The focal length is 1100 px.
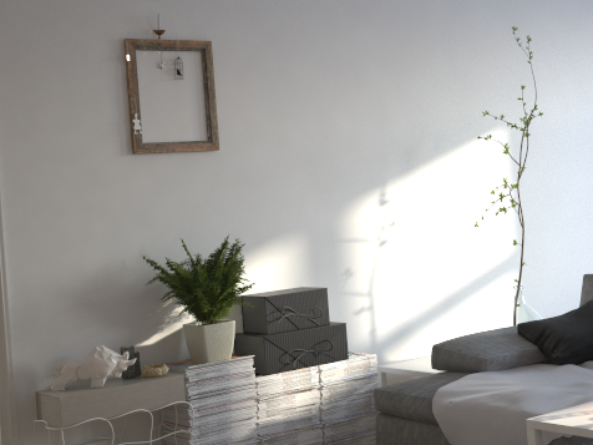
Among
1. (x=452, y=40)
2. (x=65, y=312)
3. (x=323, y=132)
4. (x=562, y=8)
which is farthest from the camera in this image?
(x=562, y=8)

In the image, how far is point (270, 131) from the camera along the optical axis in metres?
4.93

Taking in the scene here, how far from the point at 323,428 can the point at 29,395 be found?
1221mm

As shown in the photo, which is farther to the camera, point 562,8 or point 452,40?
point 562,8

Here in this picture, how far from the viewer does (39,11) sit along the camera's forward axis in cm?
436

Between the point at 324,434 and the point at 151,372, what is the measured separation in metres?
0.86

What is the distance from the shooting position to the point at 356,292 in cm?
517

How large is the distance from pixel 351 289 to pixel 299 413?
72 centimetres

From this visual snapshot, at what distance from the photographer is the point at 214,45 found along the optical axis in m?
4.78

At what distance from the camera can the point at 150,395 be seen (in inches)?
167

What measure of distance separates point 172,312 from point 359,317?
3.15ft

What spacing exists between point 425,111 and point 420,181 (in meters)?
0.35

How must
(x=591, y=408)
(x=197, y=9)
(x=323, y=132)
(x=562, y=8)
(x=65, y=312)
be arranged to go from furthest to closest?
1. (x=562, y=8)
2. (x=323, y=132)
3. (x=197, y=9)
4. (x=65, y=312)
5. (x=591, y=408)

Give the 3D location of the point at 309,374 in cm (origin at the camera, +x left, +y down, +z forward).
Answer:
(-6, 64, 470)

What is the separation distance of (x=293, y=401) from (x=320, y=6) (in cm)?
180

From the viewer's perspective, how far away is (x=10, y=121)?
14.1 ft

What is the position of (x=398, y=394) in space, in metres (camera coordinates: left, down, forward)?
(-0.40, 0.68, 4.40)

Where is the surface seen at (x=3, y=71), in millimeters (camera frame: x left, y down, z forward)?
(1100, -571, 4281)

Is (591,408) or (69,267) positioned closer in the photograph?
(591,408)

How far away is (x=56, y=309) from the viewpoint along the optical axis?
438 cm

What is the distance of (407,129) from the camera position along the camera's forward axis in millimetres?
5363

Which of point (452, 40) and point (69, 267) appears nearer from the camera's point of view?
point (69, 267)

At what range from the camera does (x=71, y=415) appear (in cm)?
407
